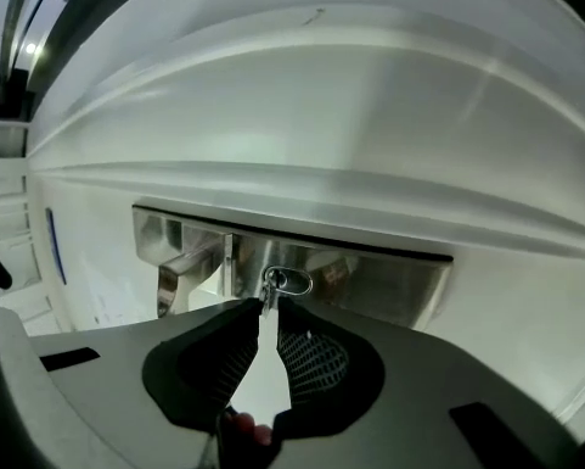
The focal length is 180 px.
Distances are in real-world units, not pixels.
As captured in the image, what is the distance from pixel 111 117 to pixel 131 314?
0.317 metres

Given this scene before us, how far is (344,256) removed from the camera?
5.36 inches

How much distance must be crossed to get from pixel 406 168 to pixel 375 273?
0.077 meters

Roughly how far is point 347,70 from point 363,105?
1.9 centimetres

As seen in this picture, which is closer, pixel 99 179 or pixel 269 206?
pixel 269 206

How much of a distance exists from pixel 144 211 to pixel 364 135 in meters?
0.225

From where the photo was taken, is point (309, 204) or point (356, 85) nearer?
point (356, 85)

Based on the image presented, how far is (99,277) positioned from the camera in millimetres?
247

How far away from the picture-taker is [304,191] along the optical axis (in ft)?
0.347

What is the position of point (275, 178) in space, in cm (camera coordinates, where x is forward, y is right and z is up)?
(10.4, -1.0, 3.3)

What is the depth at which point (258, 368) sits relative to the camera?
0.645 feet

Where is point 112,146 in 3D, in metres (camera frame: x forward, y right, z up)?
(0.115, -0.175, 0.083)

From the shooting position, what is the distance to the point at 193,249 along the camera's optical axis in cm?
15.7

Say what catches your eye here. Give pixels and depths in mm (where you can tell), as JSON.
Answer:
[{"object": "steel lock plate", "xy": [391, 273], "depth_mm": 133}, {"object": "small key ring", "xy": [288, 282]}]

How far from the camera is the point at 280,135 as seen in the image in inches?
3.58

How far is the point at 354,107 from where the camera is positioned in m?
0.078

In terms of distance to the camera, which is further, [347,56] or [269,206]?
[269,206]

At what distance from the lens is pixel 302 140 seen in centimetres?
9.1
